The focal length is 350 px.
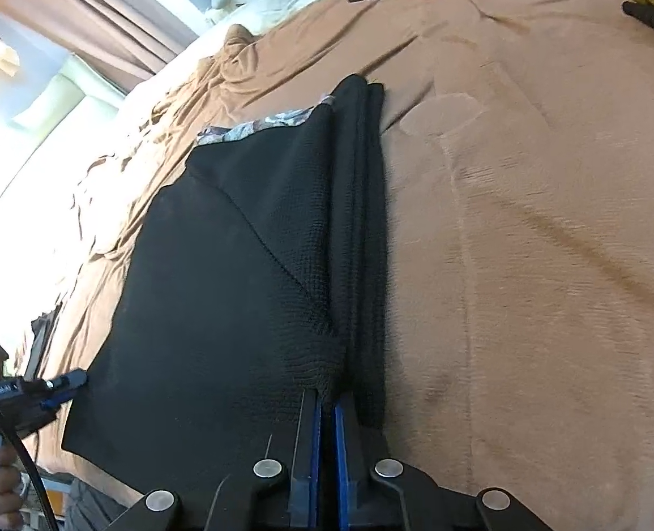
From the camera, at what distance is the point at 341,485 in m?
0.074

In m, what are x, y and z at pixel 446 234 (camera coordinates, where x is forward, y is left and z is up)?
(0.184, -0.062, 0.017)

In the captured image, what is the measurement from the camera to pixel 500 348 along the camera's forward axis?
13.8 centimetres

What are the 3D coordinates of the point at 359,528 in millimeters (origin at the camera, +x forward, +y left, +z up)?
(60, -7, -53)

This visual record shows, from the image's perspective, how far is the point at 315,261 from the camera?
18.2 cm

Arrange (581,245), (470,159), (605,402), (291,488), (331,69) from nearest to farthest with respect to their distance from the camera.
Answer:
1. (291,488)
2. (605,402)
3. (581,245)
4. (470,159)
5. (331,69)

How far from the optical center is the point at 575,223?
0.480 ft

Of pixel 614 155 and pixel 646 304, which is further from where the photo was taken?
pixel 614 155

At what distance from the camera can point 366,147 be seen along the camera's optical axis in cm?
24.4

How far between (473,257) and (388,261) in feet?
0.154

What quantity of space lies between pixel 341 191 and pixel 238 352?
0.107m

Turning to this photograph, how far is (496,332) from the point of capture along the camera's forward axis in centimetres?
14.3

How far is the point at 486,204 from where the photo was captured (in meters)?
0.180

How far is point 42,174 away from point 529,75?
5.616 feet

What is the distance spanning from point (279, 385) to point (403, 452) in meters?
0.064

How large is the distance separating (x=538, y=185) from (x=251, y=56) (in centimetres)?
66.7

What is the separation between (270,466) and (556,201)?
0.567ft

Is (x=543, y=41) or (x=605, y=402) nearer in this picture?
(x=605, y=402)

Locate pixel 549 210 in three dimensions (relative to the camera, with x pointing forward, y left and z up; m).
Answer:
(0.157, -0.109, 0.031)

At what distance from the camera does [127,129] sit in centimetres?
105.2

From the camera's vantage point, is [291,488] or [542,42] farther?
[542,42]

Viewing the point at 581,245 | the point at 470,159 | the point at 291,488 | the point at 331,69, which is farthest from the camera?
the point at 331,69

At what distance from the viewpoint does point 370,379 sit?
16.1cm
